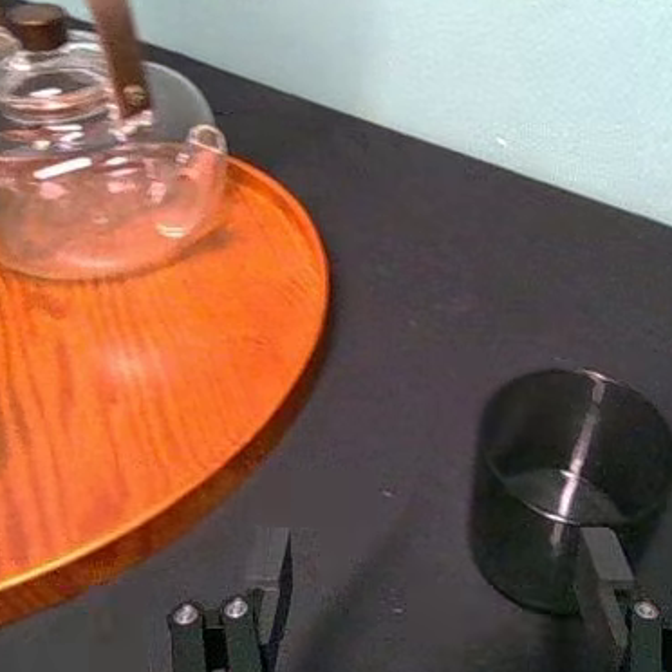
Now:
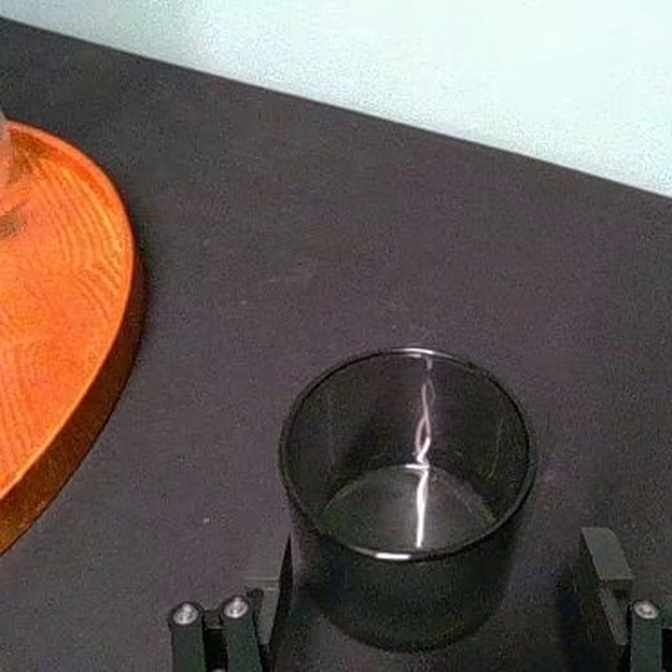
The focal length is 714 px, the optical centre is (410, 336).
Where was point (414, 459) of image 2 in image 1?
[566, 466]
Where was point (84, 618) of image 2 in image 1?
[291, 555]
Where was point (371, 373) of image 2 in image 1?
[541, 385]
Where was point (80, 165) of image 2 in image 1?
[279, 195]
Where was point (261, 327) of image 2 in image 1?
[427, 344]
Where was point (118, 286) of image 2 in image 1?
[310, 298]
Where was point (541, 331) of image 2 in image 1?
[667, 372]
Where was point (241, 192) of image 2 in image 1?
[407, 229]
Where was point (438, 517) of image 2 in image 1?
[578, 513]
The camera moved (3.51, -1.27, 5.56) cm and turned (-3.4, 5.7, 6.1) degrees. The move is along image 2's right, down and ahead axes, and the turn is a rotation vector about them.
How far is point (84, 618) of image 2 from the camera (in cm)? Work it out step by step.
Same point in image 1: (291, 555)
Lens distortion: small
With the camera's turn undone = (291, 555) rotated by (3.4, -5.7, -6.1) degrees = (241, 528)
Shift in x = 241 − 84 = 157 px
Pixels from centre = 241 − 410 = -169 px
Depth = (focal length × move right − pixels from centre × move ahead) / shift = (714 × 3.51 − (-169) × 5.56) / 157 = (2506.14 − (-939.64)) / 157 = 3445.78 / 157 = 21.9 cm
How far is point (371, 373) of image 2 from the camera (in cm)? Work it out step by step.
Same point in image 1: (541, 385)
Lens distortion: small
With the camera's turn undone = (541, 385) rotated by (3.4, -5.7, -6.1) degrees = (471, 332)
Shift in x = 471 − 371 = 100 px
Pixels from centre = 471 − 410 = 61 px
Depth = (focal length × move right − pixels from centre × move ahead) / shift = (714 × 3.51 − 61 × 5.56) / 100 = (2506.14 − 339.16) / 100 = 2166.98 / 100 = 21.7 cm
